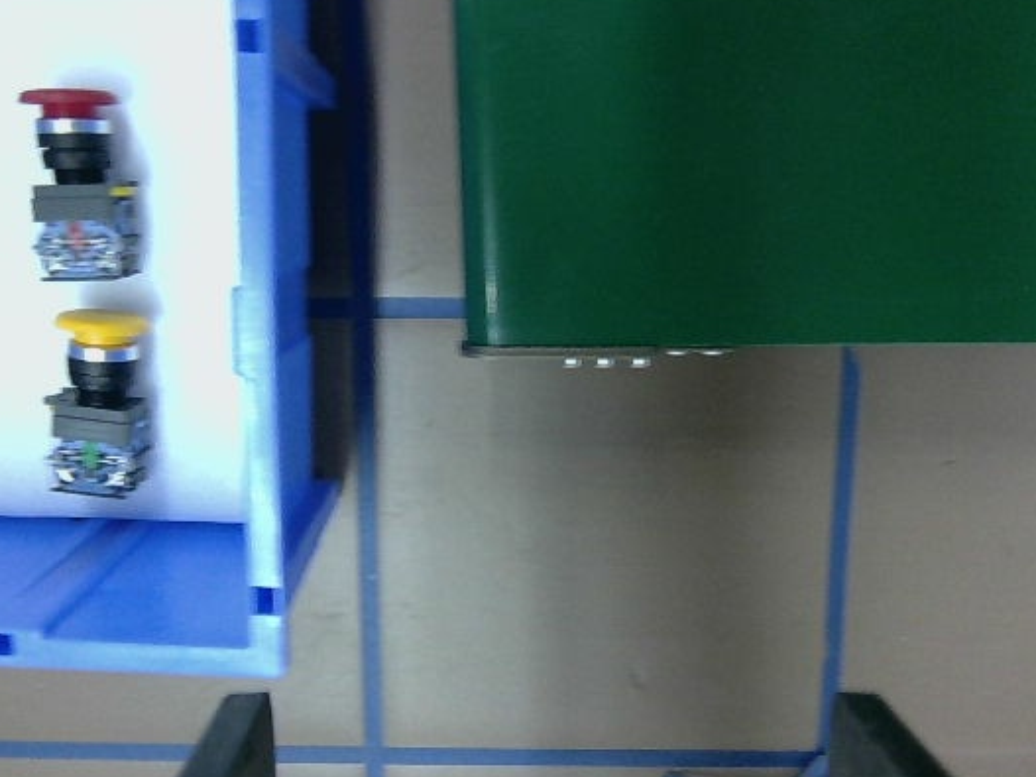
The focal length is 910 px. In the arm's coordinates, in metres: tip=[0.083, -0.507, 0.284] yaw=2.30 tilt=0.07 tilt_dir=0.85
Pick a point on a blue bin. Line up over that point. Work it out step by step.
Blue bin: at (272, 498)
Going straight down, the gripper lands at: (509, 398)
Offset right in the image: about -0.091 m
Offset up in the image: about -0.014 m
Image right, in the arm's axes = (cos(yaw), sin(yaw)) = (cos(2.30), sin(2.30)) = (-0.666, 0.746)
Image up, in the arm's axes = (-sin(yaw), cos(yaw)) = (-0.746, -0.666)
Move = offset right * image right + offset up * image up = -0.091 * (-0.666, 0.746) + (-0.014) * (-0.746, -0.666) = (0.071, -0.059) m
Target = tip + move = (0.083, -0.507) + (0.071, -0.059) = (0.154, -0.566) m
Length of the move = sqrt(0.071^2 + (-0.059)^2) = 0.092 m
Already lined up (within 0.02 m)? 0.092 >= 0.02, so no
